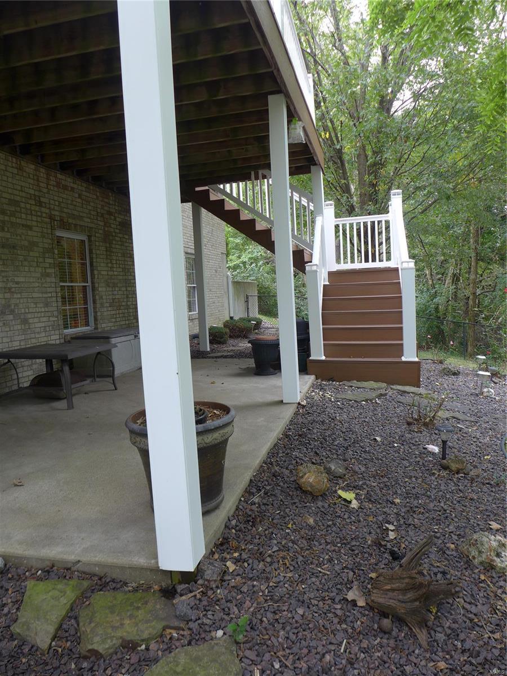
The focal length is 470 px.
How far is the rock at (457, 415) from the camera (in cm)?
442.1
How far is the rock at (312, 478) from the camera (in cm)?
274.9
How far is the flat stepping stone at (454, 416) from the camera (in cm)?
442.1
